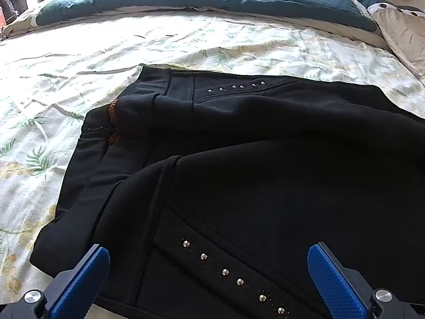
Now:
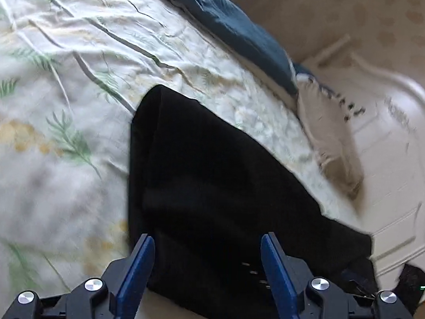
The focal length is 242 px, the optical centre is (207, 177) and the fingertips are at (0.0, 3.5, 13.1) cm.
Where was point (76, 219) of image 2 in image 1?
[24, 208]
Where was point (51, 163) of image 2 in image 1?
[22, 179]
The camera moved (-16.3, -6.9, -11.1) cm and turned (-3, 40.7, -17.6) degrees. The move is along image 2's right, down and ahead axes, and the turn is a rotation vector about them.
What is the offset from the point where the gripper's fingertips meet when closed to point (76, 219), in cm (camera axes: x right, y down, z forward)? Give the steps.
Match in image 1: (24, 208)
Lens distortion: too large to triangulate
Estimated depth: about 13.3 cm
Right of the camera: about -8.2 cm
Down from the camera: about 2.6 cm
From the fingertips = (right, down, depth) - fingertips = (-8.2, 2.6, 13.3) - (0.0, 3.5, 13.1) = (-8.2, -0.9, 0.2) cm
Would closing now pinch that exact spot? no
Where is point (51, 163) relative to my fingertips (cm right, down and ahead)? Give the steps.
Match in image 1: (22, 179)
Lens distortion: too large to triangulate
Estimated depth: about 13.5 cm
Right of the camera: about -10.3 cm
Down from the camera: about -0.9 cm
From the fingertips = (right, down, depth) - fingertips = (-10.3, -0.9, 13.5) - (0.0, 3.5, 13.1) = (-10.3, -4.4, 0.4) cm
Would closing now pinch that exact spot? no
